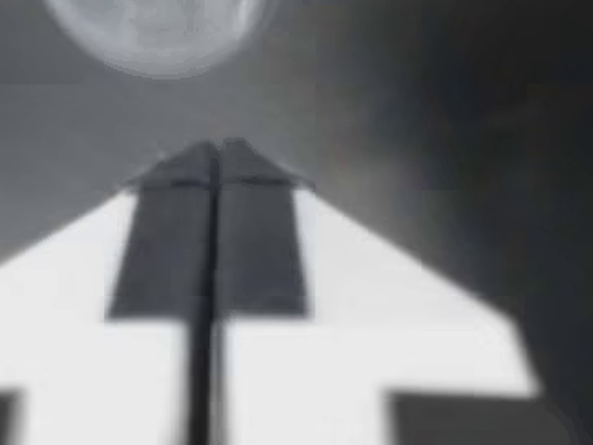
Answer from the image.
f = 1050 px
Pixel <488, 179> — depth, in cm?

About 26.3 cm.

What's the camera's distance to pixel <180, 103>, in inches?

About 12.6 in.

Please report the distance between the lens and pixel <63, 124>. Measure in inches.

About 13.5 in.

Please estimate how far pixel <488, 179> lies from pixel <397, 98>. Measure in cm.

About 3.6 cm.

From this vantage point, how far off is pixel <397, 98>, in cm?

About 28.3 cm.

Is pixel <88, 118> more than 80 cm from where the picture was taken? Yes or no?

No.

